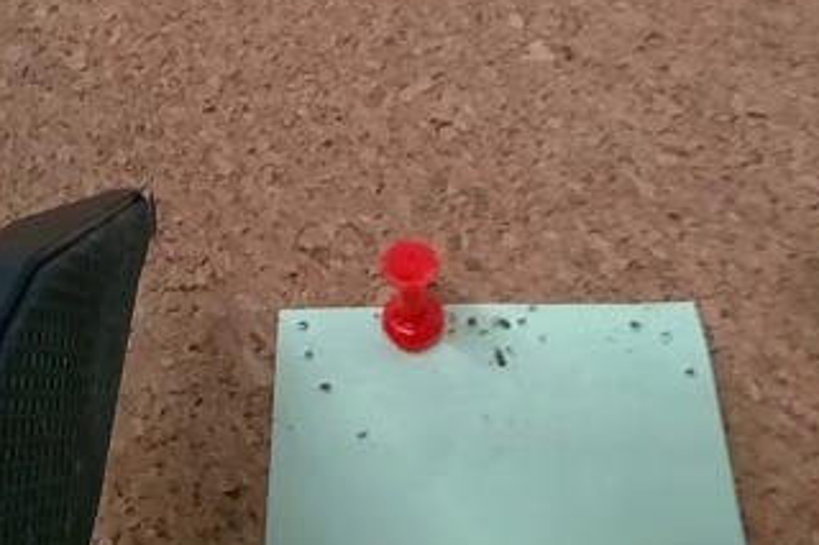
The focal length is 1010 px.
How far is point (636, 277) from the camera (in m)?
0.124
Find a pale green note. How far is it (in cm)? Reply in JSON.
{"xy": [500, 525], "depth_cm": 10.5}
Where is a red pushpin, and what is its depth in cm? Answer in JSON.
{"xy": [408, 290], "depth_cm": 11.2}
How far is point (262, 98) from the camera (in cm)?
14.2
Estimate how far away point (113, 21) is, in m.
0.152
